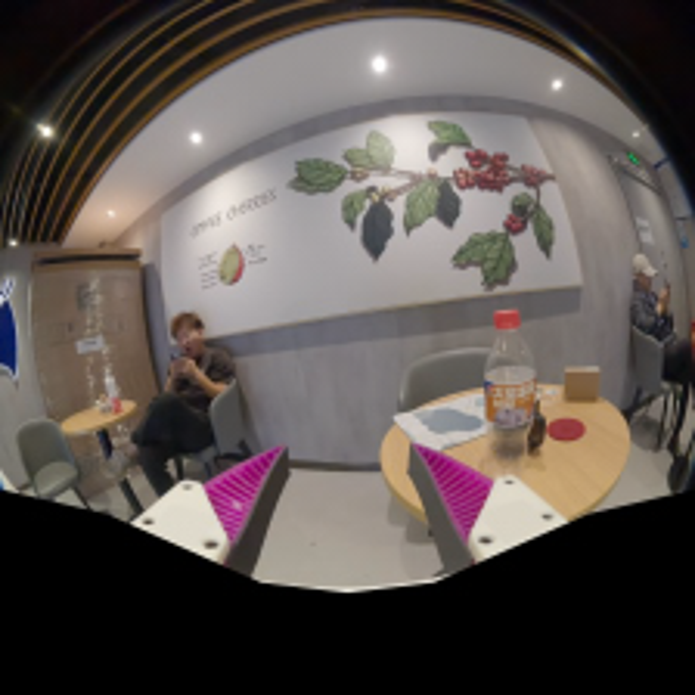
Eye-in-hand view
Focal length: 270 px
Operator: Give the pixel coordinates of the paper placemat.
Robot: column 454, row 432
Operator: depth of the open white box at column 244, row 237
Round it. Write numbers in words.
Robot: Not visible.
Operator: distance from camera to pixel column 231, row 197? Round it. Write numbers in words.
Robot: Five feet.
Operator: Give me the depth of the grey chair at column 445, row 376. Round it. Write numbers in words.
Robot: Four feet.
Operator: Give the pixel coordinates of a leaf-and-berry mural.
Robot: column 420, row 193
